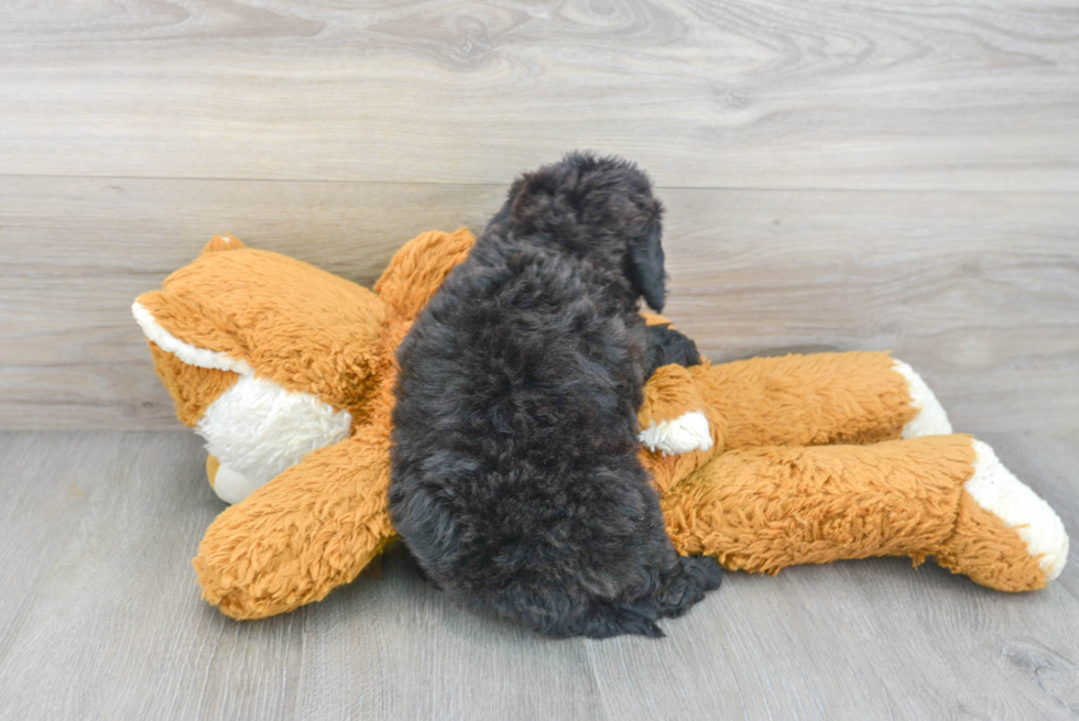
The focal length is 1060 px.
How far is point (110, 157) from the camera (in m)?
0.784
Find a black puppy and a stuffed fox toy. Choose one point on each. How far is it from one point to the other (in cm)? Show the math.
Black puppy: at (545, 414), depth ≈ 62.9 cm
Stuffed fox toy: at (700, 440), depth ≈ 69.6 cm
Difference across the image ≈ 10.5 cm
Depth difference = 69.6 - 62.9 = 6.7 cm
Distance = sqrt(difference across the image^2 + depth difference^2) = sqrt(10.5^2 + 6.7^2) = 12.5 cm
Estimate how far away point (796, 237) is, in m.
0.861
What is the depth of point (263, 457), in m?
0.724
